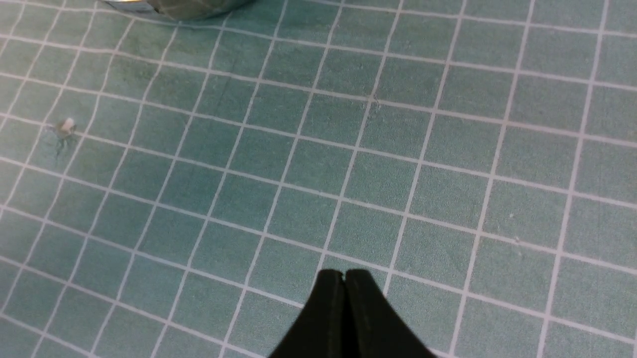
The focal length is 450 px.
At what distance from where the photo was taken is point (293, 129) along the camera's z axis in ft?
1.164

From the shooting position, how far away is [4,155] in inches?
16.53

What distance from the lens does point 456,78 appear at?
1.094 feet

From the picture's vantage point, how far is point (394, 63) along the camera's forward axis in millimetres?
349

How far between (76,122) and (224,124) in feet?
0.482

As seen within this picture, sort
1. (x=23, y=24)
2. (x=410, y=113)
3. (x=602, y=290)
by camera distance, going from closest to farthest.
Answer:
(x=602, y=290) < (x=410, y=113) < (x=23, y=24)

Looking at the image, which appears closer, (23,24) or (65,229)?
(65,229)

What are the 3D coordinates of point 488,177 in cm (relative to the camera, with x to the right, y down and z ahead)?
(10.9, -0.6, 30.8)

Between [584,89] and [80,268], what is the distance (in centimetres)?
40.1

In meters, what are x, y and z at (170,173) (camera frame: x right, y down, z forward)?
(-0.129, -0.011, 0.371)

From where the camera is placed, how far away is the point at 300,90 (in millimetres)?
363

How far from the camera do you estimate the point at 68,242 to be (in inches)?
14.81

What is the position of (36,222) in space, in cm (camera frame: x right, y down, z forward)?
(-25.1, 3.0, 39.0)

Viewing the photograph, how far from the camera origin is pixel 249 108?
37.0 cm

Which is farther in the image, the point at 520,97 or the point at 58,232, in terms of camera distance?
the point at 58,232

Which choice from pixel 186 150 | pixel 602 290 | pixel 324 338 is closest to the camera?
pixel 324 338

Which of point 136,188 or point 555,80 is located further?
point 136,188

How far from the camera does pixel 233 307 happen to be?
1.071 ft

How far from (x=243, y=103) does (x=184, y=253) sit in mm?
130

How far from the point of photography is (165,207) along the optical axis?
0.363 meters

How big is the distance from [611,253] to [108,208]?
14.56 inches

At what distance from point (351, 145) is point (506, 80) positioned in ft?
0.392
